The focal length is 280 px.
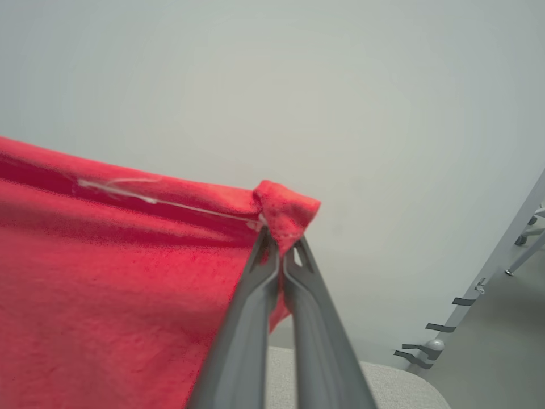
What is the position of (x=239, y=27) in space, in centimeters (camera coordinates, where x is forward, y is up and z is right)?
(40.9, 26.4, -4.9)

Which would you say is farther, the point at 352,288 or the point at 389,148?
the point at 352,288

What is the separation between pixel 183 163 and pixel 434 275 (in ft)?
1.847

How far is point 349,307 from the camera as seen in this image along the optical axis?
25.90 inches

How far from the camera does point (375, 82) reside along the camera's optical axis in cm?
42.0

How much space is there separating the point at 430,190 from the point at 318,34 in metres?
0.323

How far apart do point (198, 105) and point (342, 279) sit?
0.462 metres

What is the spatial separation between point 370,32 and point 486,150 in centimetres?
26.9

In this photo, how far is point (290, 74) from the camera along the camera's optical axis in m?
0.431

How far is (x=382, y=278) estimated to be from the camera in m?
0.605

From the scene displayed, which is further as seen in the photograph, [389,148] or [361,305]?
[361,305]

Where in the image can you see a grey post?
(544, 193)

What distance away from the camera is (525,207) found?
489 millimetres

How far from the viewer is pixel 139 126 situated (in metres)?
0.504

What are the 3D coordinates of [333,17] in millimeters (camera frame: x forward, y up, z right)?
(388, 264, 86)

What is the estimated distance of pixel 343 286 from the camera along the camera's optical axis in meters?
0.629

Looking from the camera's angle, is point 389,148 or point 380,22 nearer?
point 380,22

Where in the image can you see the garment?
(78, 272)

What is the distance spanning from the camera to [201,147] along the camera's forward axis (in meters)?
0.508
